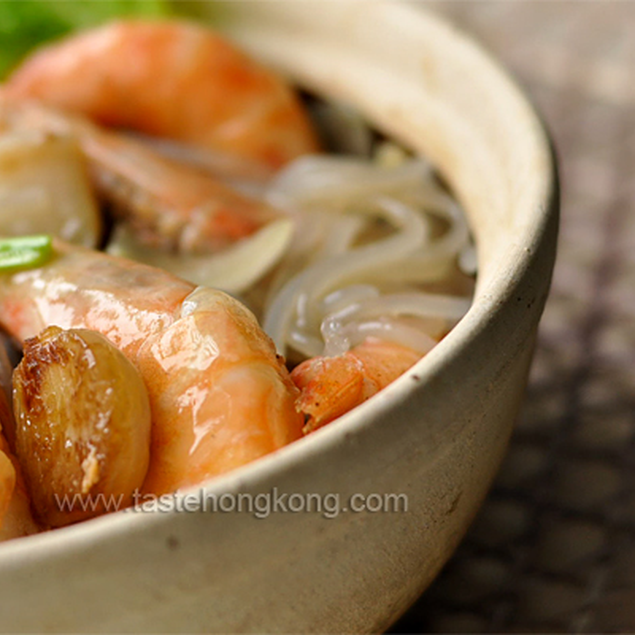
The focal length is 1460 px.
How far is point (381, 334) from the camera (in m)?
0.229
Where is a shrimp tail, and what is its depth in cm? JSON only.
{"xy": [348, 380], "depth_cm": 20.2}
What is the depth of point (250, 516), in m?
0.176
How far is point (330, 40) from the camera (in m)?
0.306
